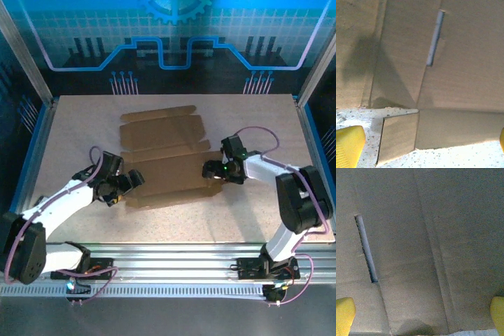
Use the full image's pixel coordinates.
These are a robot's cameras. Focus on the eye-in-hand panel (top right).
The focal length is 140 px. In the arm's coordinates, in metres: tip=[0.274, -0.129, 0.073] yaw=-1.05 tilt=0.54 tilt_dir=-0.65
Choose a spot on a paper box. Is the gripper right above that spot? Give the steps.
Paper box: pixel (475, 70)
Going straight down, the gripper lands at: (404, 102)
Offset right in the image ≈ 0.096 m
Offset up in the image ≈ 0.028 m
Image right, in the arm's axes = (cos(yaw), sin(yaw)) = (cos(-1.05), sin(-1.05)) = (0.498, -0.867)
Image up, in the arm's axes = (-sin(yaw), cos(yaw)) = (0.867, 0.498)
Move = offset right · image right + offset up · image up = 0.096 · (0.498, -0.867) + 0.028 · (0.867, 0.498) = (0.072, -0.069) m
Target = tip + move = (0.274, -0.129) + (0.072, -0.069) = (0.346, -0.198) m
Length of the move = √(0.072² + (-0.069)²) = 0.100 m
Lined up (within 0.02 m)? 0.100 ≥ 0.02, so no
